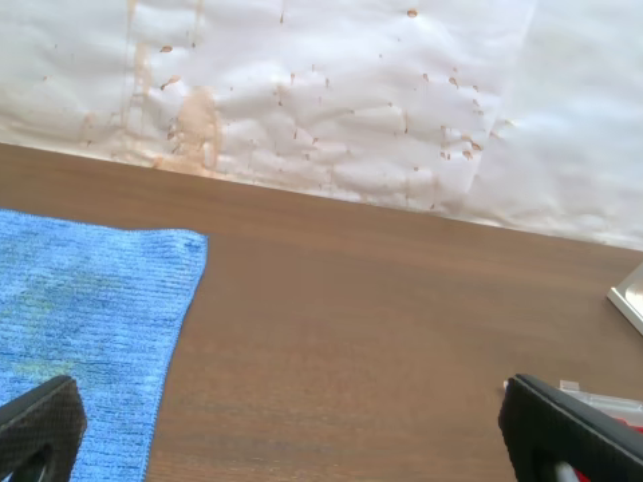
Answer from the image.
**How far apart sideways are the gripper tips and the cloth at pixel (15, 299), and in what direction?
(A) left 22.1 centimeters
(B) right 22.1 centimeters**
A

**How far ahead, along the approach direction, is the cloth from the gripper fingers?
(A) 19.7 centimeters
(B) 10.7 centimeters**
A

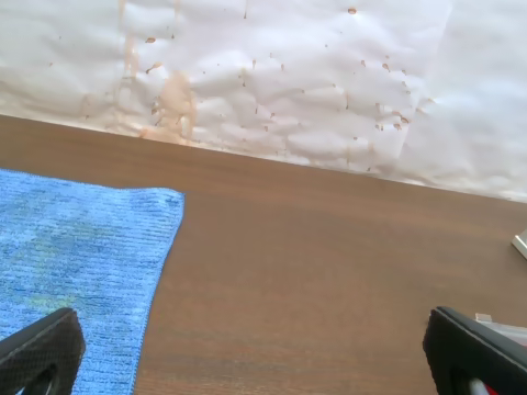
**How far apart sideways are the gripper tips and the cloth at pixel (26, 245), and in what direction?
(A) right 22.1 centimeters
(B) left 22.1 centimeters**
B

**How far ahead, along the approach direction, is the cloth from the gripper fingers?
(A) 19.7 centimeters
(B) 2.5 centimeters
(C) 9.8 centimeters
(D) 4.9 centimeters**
A

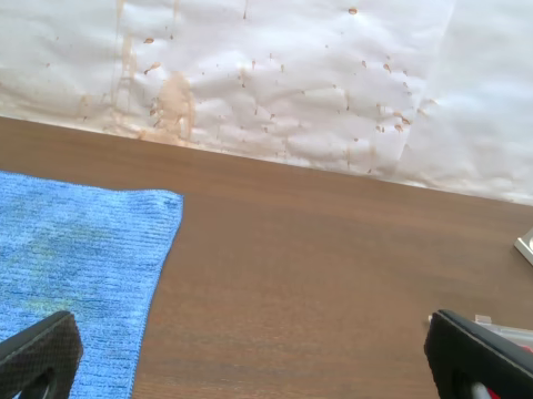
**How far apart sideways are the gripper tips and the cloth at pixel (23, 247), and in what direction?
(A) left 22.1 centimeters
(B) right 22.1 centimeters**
A

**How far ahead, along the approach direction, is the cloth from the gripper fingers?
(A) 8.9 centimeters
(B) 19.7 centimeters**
B

